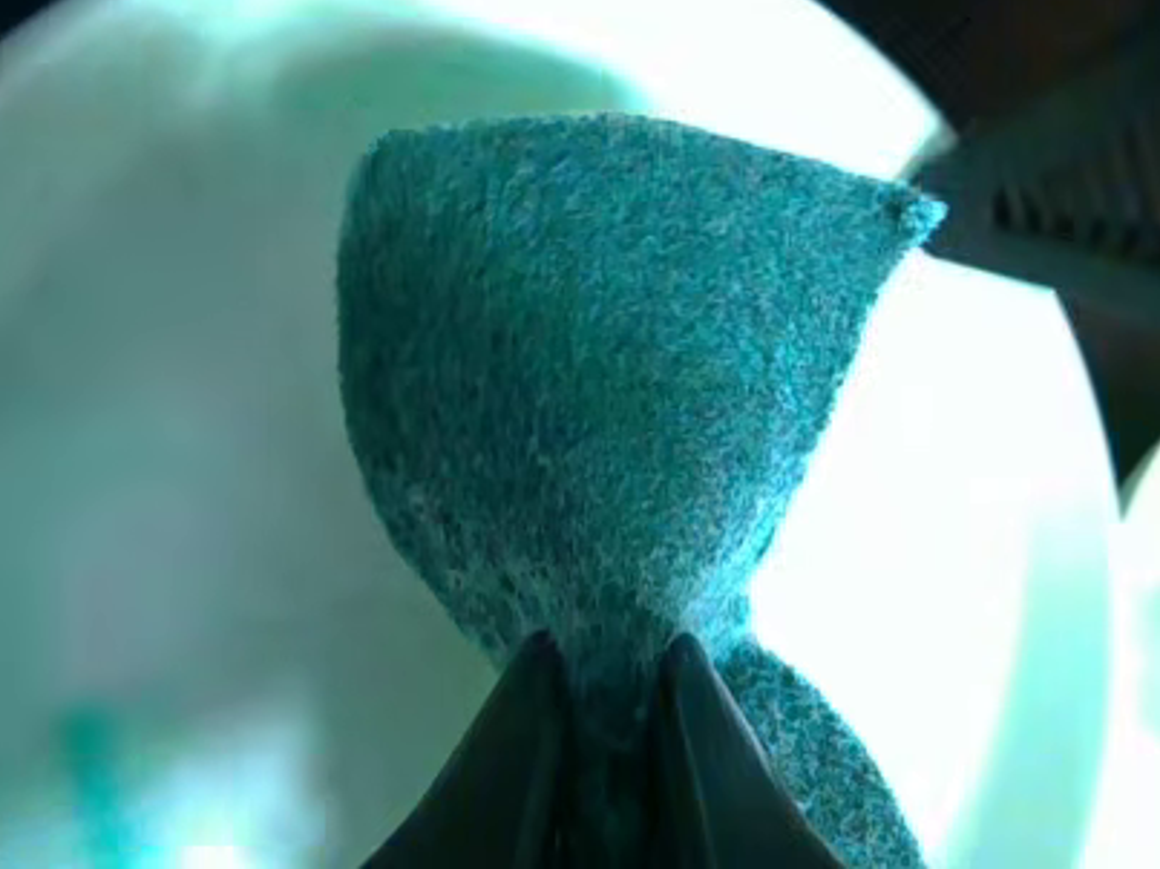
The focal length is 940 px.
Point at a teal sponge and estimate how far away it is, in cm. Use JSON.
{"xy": [617, 269], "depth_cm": 9.4}
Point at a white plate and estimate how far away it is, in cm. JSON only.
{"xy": [79, 648], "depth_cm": 11.2}
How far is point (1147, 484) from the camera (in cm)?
19.3
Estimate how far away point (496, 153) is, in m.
0.100
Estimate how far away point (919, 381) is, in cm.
17.4
